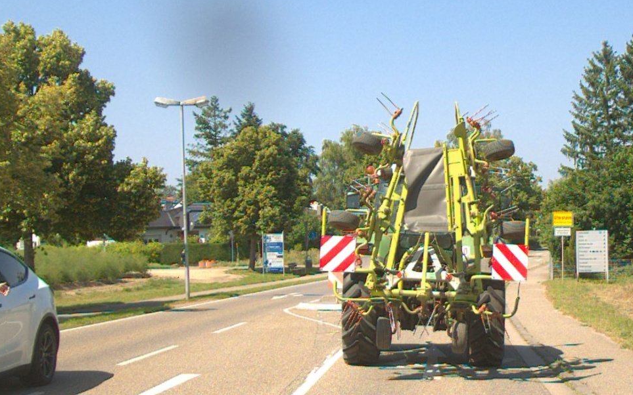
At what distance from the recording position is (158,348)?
1777cm

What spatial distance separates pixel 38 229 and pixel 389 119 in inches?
883

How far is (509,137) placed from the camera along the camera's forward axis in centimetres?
1329

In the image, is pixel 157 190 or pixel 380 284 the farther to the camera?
pixel 157 190

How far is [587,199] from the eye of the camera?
53267 mm

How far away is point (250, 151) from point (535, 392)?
62859 millimetres

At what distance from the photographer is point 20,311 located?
1192 centimetres

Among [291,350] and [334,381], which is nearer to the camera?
[334,381]

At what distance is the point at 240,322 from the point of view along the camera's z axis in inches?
943

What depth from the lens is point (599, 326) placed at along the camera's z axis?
20797mm

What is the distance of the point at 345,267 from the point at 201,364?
150 inches

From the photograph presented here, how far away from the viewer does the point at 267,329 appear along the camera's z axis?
72.0 feet

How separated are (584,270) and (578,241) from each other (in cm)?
126

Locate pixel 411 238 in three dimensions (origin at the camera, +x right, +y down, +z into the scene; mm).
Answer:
(1320, 546, 14795)

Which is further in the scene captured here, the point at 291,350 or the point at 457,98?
the point at 291,350

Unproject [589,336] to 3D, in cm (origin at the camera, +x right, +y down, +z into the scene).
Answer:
(500, 242, 1903)

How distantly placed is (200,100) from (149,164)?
2.62 m

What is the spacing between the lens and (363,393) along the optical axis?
11.9 metres

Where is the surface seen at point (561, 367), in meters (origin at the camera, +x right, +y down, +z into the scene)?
(3.43, 2.27, 14.55)

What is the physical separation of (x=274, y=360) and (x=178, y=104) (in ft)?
68.7

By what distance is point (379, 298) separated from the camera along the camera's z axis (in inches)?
511

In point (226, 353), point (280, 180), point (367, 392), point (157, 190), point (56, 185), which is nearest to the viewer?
point (367, 392)

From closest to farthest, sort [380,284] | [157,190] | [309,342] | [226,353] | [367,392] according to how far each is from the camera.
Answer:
[367,392] → [380,284] → [226,353] → [309,342] → [157,190]
